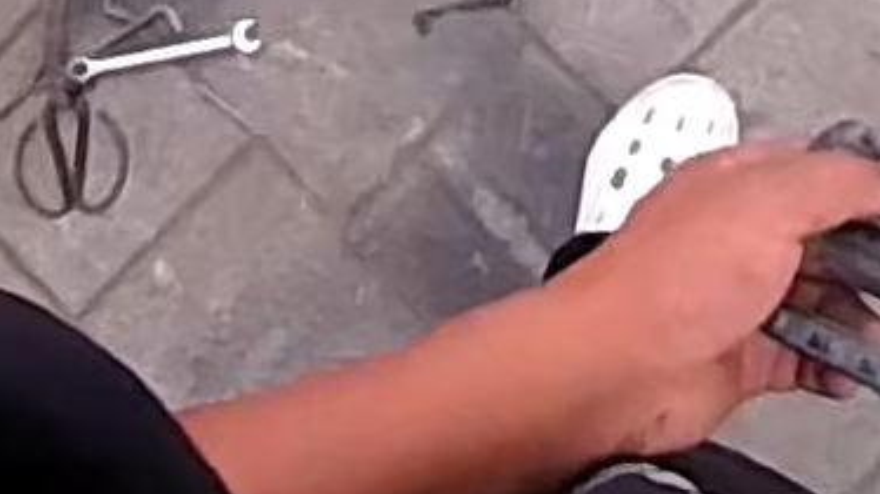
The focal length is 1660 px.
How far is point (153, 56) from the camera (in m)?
1.605
